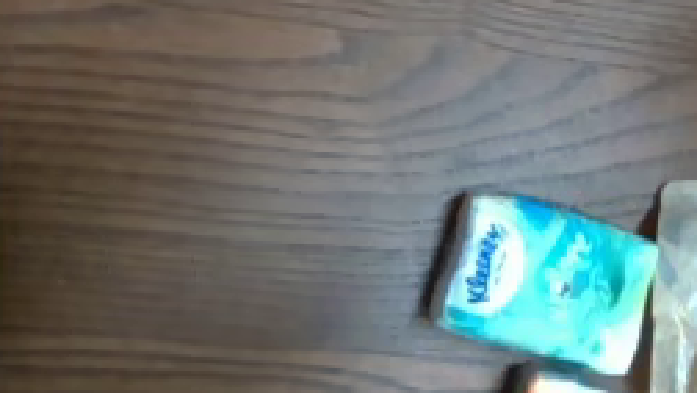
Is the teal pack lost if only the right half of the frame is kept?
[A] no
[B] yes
A
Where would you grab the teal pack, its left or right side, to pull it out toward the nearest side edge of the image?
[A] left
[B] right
B
